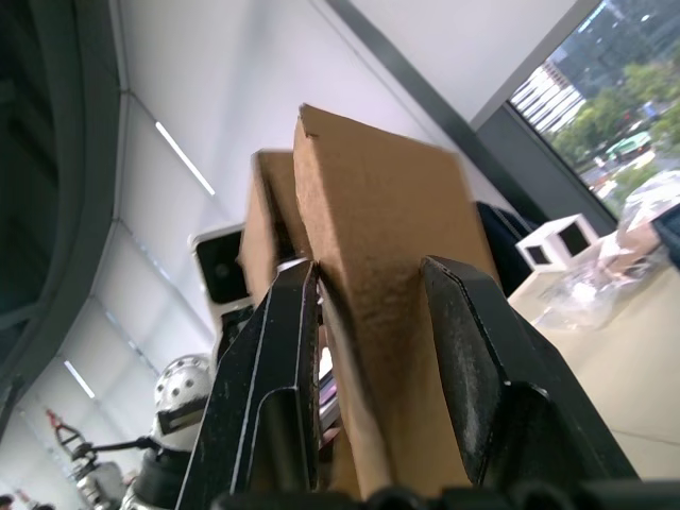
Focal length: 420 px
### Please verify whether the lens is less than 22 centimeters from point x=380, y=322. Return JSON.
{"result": true}

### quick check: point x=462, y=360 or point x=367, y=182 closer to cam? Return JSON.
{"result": "point x=462, y=360"}

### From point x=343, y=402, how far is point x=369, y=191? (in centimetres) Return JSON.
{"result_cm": 5}

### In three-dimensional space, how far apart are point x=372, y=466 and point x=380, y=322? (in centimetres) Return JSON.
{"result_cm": 3}

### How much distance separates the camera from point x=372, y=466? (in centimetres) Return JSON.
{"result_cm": 9}

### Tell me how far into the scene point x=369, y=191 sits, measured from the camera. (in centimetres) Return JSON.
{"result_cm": 10}

